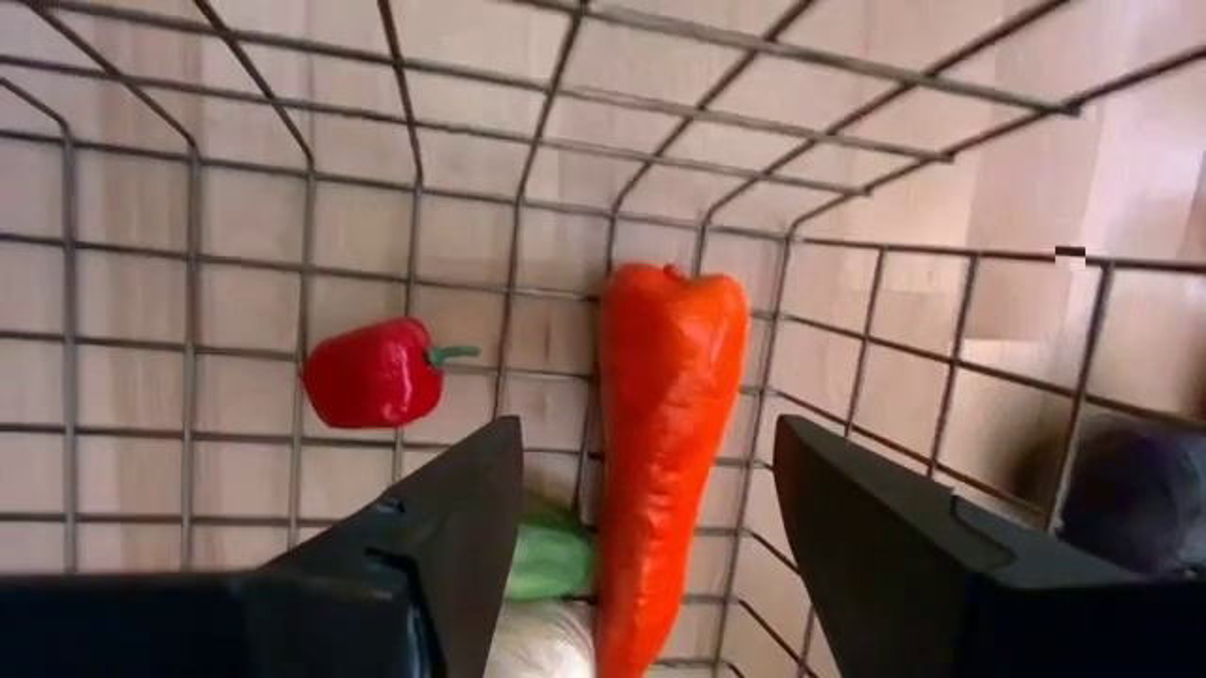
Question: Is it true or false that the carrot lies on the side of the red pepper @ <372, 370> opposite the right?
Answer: False.

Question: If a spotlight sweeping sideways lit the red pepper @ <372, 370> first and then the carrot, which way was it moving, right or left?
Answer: Right.

